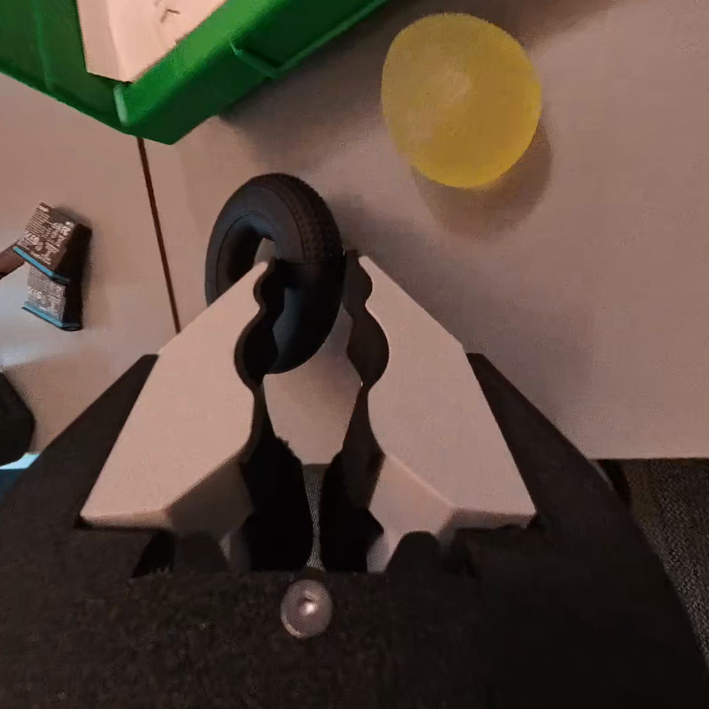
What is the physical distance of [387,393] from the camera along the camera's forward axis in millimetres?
87

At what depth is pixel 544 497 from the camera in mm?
72

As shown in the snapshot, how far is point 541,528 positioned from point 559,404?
0.297 feet

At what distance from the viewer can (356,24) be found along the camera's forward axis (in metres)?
0.16

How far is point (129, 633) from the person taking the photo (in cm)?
4.9

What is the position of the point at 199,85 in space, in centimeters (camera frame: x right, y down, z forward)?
(-5.9, -10.1, 14.3)

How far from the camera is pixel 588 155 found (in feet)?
0.44

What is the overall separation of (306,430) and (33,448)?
27.4 cm

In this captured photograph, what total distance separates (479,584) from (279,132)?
0.610 ft

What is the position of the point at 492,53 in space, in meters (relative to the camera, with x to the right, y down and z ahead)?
(0.038, -0.086, 0.116)

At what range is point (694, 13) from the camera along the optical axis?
0.12 m

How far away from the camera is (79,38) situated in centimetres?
14.2

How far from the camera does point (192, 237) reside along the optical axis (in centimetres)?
21.4

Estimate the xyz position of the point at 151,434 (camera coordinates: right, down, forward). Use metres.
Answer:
(-0.037, 0.014, 0.074)

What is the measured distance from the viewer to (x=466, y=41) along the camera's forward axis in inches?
4.65

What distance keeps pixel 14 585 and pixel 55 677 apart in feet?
0.05
